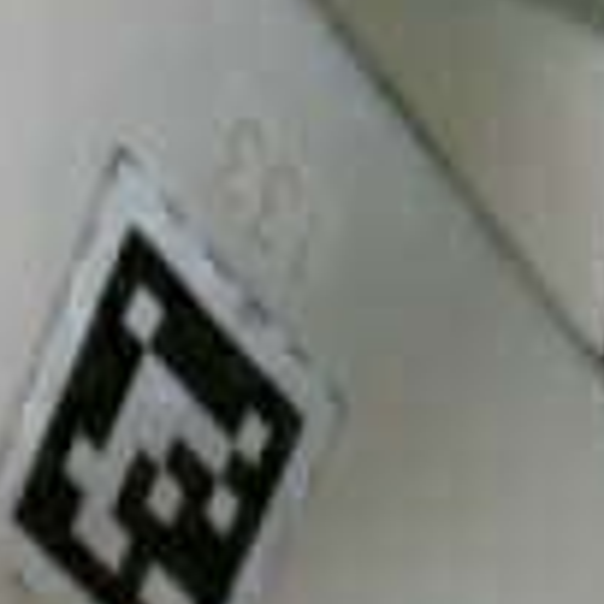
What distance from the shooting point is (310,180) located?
8.5 cm

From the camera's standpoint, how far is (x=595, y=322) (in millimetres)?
127

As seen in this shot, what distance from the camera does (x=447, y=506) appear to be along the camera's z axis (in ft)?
0.307

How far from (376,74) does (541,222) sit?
0.046 m

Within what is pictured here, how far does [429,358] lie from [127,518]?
1.19 inches

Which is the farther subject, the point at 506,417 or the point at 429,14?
the point at 429,14

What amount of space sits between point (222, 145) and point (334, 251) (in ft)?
0.039

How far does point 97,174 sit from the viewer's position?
83mm

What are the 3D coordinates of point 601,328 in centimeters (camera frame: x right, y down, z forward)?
(4.1, 0.2, 12.7)

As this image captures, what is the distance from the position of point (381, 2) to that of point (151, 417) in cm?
4.5

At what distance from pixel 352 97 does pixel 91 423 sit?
2.9 centimetres

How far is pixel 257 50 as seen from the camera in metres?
0.082

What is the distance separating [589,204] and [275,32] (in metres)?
0.058

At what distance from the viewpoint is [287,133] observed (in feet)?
0.275

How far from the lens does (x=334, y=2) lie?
0.372ft

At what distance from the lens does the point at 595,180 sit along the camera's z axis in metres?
0.122

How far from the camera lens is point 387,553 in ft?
0.308

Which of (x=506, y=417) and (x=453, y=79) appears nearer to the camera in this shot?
(x=506, y=417)

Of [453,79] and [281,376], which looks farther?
[453,79]

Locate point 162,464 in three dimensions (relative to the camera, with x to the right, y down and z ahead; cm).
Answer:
(-1.3, 0.9, 8.9)

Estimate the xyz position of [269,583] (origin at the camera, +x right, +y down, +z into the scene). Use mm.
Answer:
(-3, 16, 93)
